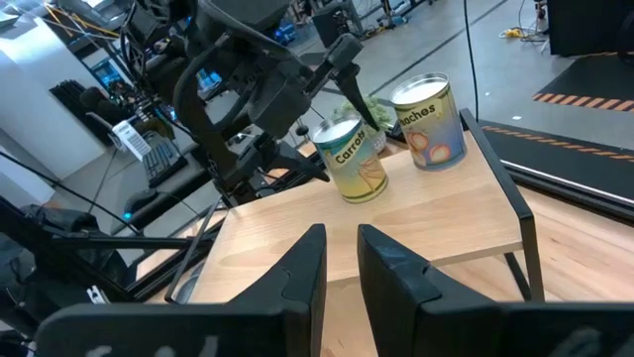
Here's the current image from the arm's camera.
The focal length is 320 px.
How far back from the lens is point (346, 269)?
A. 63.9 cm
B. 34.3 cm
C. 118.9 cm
B. 34.3 cm

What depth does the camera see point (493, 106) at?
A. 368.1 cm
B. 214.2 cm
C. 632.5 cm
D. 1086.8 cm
B. 214.2 cm

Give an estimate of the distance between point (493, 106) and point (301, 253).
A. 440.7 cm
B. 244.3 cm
B. 244.3 cm

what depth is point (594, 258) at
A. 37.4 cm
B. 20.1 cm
A. 37.4 cm

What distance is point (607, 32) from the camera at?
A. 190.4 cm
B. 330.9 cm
A. 190.4 cm

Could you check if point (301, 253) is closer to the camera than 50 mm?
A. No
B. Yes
A. No

